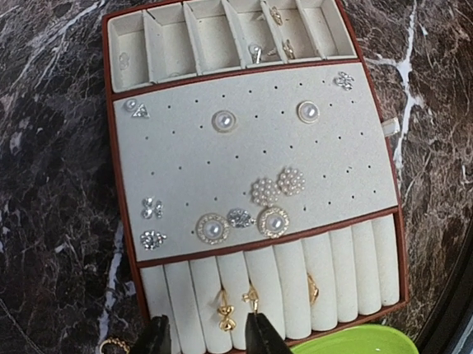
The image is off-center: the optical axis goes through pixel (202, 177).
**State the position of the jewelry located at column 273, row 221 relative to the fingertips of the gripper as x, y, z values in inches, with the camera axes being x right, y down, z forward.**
(1.3, -1.3, 1.7)

